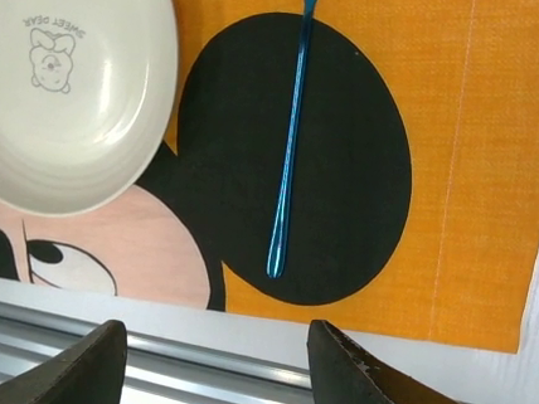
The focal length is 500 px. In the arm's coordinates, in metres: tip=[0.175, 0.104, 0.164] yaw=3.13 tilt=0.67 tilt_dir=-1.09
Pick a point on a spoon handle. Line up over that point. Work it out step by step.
Spoon handle: at (276, 254)
Where the gripper would land: (312, 223)
Offset right in the image: about -0.021 m
Offset up in the image: about -0.022 m
Image right, in the arm's axes = (cos(yaw), sin(yaw)) = (cos(3.13), sin(3.13)) = (-1.000, 0.012)
Image up, in the arm's axes = (-sin(yaw), cos(yaw)) = (-0.012, -1.000)
Move = offset right * image right + offset up * image up = -0.021 * (-1.000, 0.012) + (-0.022) * (-0.012, -1.000) = (0.021, 0.022) m
Target = tip + move = (0.175, 0.104) + (0.021, 0.022) = (0.196, 0.126) m
Length of the move = sqrt(0.021^2 + 0.022^2) = 0.030 m
Lined up already (within 0.02 m)? 0.030 >= 0.02, so no
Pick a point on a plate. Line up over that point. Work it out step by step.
Plate: at (42, 56)
Where the gripper would land: (312, 223)
Offset right in the image: about -0.176 m
Offset up in the image: about 0.095 m
Image right, in the arm's axes = (cos(yaw), sin(yaw)) = (cos(3.13), sin(3.13)) = (-1.000, 0.012)
Image up, in the arm's axes = (-sin(yaw), cos(yaw)) = (-0.012, -1.000)
Move = offset right * image right + offset up * image up = -0.176 * (-1.000, 0.012) + 0.095 * (-0.012, -1.000) = (0.175, -0.097) m
Target = tip + move = (0.175, 0.104) + (0.175, -0.097) = (0.350, 0.007) m
Length of the move = sqrt(0.175^2 + (-0.097)^2) = 0.200 m
Lined up already (within 0.02 m)? 0.200 >= 0.02, so no
